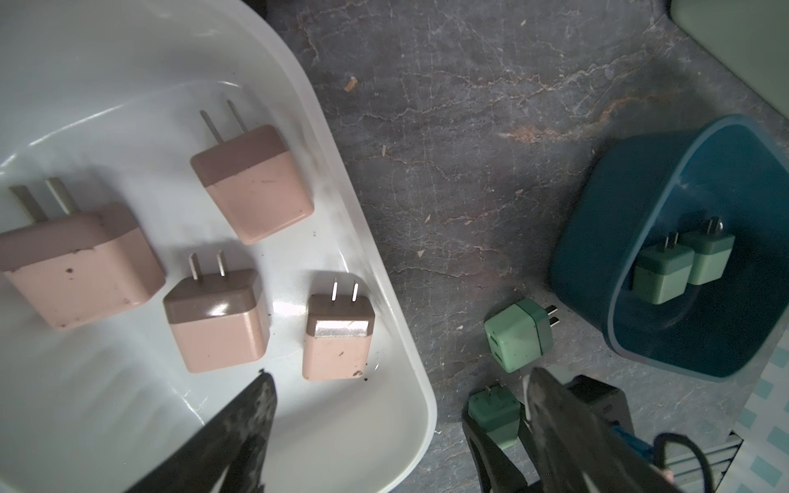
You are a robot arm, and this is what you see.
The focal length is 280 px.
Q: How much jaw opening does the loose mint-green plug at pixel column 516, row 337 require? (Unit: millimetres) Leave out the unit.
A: 54
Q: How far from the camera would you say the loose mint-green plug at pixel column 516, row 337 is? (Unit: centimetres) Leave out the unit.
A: 22.3
